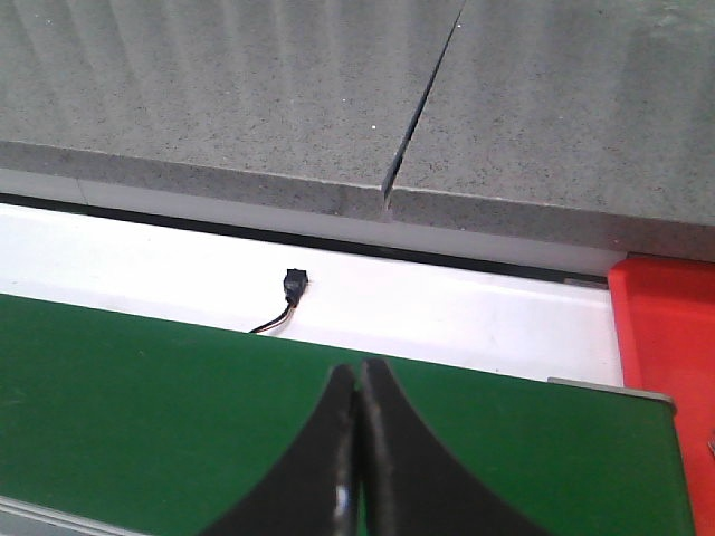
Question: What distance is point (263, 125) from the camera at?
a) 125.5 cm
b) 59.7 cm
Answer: b

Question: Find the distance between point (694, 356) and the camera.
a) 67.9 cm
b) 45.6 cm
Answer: b

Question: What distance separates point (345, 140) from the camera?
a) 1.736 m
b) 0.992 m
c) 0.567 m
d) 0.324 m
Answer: c

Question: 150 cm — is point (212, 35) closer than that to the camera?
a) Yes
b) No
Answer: a

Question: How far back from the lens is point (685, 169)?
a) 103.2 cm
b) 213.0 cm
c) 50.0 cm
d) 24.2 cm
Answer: c

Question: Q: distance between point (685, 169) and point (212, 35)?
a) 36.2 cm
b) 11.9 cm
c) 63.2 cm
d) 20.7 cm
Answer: c

